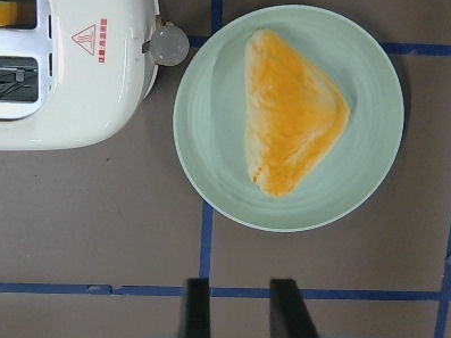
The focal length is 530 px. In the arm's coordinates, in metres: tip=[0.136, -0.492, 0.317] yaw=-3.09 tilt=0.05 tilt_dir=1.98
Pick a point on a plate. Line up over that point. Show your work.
Plate: at (209, 120)
Spot straight below the gripper: (208, 136)
Offset right in the picture: about 0.002 m
Offset up in the picture: about 0.015 m
Picture right, in the arm's axes = (cos(yaw), sin(yaw)) = (cos(-3.09), sin(-3.09)) = (-0.999, -0.052)
Picture up, in the arm's axes = (-sin(yaw), cos(yaw)) = (0.052, -0.999)
Move = offset right * picture right + offset up * picture up = 0.002 * (-0.999, -0.052) + 0.015 * (0.052, -0.999) = (-0.001, -0.015) m
Target = tip + move = (0.136, -0.492) + (-0.001, -0.015) = (0.135, -0.507) m
Distance to move = sqrt((-0.001)^2 + (-0.015)^2) = 0.015 m
Already lined up (within 0.02 m)? 0.015 < 0.02, so yes
